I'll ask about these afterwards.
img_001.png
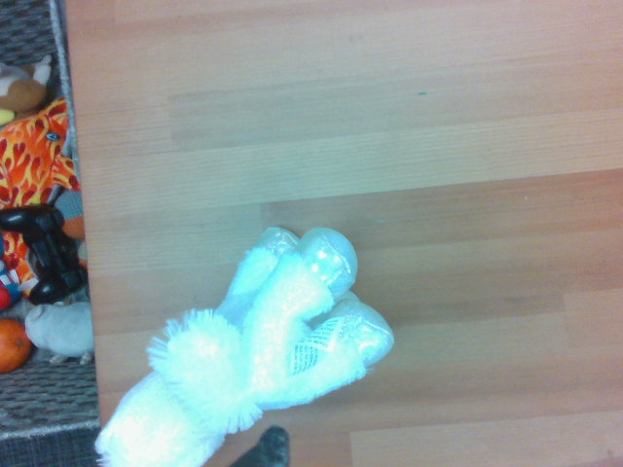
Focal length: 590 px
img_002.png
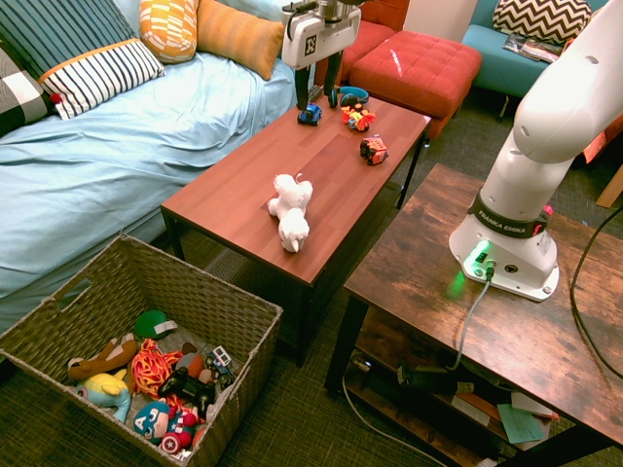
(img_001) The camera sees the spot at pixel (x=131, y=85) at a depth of 39 cm.
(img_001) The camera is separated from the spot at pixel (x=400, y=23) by 39 cm.
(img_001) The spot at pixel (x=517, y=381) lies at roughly 37 cm from the camera.
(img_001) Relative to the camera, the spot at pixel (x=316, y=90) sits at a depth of 39 cm.
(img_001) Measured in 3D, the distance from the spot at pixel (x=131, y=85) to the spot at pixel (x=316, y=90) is 12 cm.
